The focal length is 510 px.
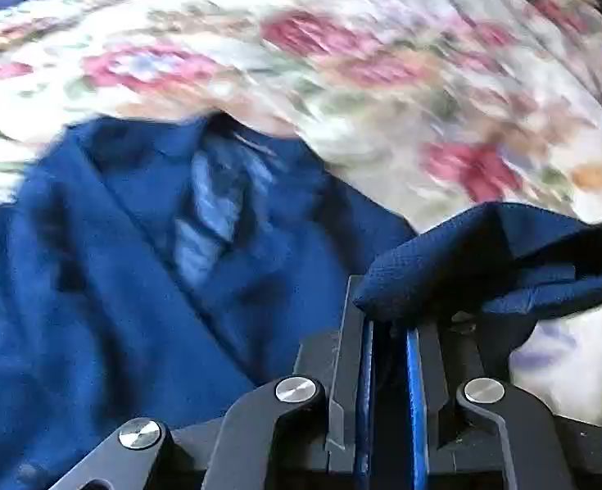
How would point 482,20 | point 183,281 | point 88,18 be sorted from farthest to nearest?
point 482,20 → point 88,18 → point 183,281

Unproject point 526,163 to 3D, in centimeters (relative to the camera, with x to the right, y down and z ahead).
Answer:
(31.3, -10.8, 64.8)

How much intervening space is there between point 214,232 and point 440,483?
1.492ft

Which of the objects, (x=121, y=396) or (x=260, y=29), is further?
(x=260, y=29)

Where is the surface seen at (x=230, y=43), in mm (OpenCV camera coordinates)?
(-135, -354, 850)

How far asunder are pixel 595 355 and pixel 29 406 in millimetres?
508

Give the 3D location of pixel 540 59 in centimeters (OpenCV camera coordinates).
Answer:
(52.4, -40.0, 96.5)

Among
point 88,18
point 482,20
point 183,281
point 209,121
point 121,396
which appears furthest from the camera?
point 482,20

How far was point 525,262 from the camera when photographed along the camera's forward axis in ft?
0.33

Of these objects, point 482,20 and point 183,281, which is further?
point 482,20

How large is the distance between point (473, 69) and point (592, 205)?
16.89 inches

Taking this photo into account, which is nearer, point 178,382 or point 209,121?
point 178,382

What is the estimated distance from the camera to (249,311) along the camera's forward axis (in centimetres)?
44.6

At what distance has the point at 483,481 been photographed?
0.214ft

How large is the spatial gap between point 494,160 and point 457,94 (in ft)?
0.62

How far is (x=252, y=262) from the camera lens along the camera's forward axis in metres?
0.48

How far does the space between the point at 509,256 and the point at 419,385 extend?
0.04 metres

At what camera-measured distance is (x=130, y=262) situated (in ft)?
1.52

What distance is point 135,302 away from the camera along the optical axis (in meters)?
0.43

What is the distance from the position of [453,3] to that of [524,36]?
0.696ft

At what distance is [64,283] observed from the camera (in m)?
0.42

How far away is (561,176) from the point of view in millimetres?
612

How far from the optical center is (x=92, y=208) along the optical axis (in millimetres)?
496
